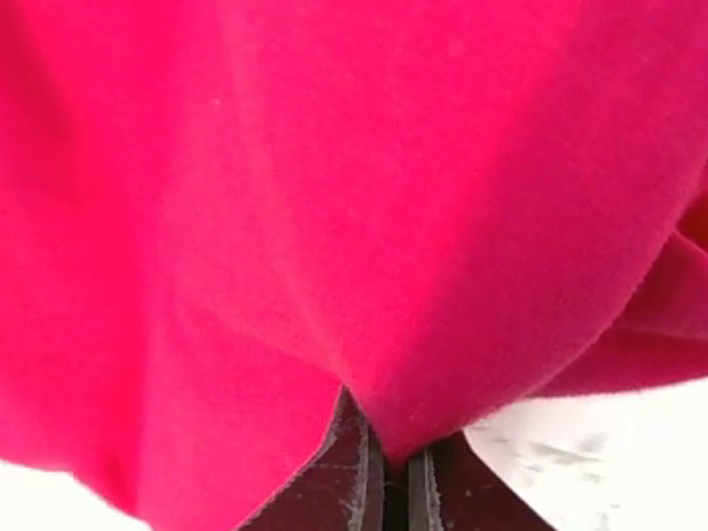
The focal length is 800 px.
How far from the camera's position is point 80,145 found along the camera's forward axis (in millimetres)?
232

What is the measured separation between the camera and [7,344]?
0.248 meters

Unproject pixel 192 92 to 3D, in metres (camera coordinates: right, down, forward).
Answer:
(-0.041, -0.044, 0.209)

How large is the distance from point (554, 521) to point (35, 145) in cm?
20.6

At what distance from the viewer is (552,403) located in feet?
0.849

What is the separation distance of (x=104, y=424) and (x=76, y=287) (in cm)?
4.3

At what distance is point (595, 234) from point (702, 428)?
175mm

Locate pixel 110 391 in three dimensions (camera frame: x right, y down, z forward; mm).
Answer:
(-73, 38, 245)

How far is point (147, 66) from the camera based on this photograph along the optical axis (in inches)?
8.63

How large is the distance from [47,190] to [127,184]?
27mm

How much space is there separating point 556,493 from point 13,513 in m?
0.195

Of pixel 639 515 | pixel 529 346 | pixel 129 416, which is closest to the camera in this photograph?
pixel 529 346

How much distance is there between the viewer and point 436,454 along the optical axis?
0.105 m

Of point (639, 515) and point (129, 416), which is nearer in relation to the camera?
point (129, 416)

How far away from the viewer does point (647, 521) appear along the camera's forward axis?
0.266m

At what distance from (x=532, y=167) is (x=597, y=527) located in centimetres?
19.6

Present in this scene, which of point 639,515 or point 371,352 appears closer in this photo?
point 371,352

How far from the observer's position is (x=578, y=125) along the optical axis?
113 millimetres

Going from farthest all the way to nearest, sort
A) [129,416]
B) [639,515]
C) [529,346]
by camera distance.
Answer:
[639,515], [129,416], [529,346]

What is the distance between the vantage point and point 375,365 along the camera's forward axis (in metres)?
0.118

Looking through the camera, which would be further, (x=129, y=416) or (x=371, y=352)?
(x=129, y=416)

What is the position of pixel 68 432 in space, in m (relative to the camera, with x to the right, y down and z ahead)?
(-0.088, 0.052, 0.250)

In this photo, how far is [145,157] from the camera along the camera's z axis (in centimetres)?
22.4
